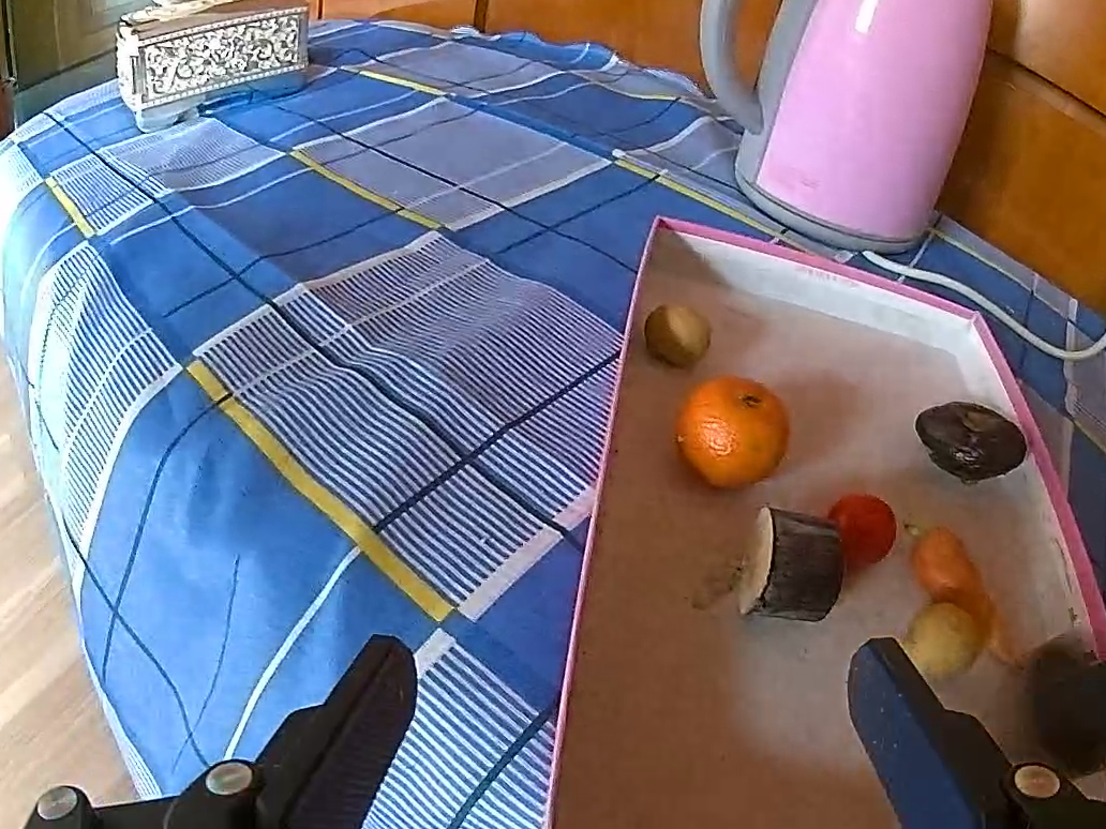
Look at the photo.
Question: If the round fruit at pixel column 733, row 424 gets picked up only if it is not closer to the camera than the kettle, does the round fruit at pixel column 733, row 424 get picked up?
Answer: no

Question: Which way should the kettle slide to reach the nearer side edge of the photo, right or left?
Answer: right

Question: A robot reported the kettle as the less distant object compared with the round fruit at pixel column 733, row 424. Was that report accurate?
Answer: no

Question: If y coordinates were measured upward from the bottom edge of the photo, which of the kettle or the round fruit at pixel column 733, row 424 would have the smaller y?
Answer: the round fruit

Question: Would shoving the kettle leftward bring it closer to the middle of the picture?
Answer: yes

